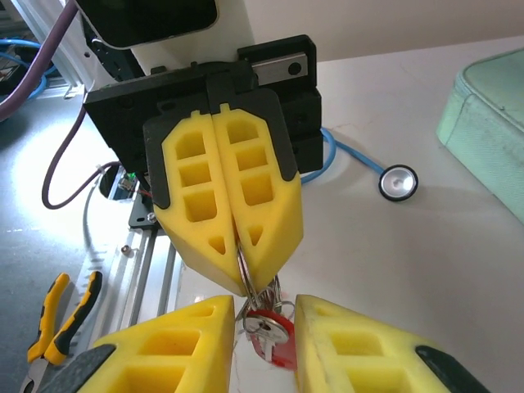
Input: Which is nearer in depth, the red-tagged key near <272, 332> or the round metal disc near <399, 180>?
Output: the red-tagged key
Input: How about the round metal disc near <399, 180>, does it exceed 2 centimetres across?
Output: yes
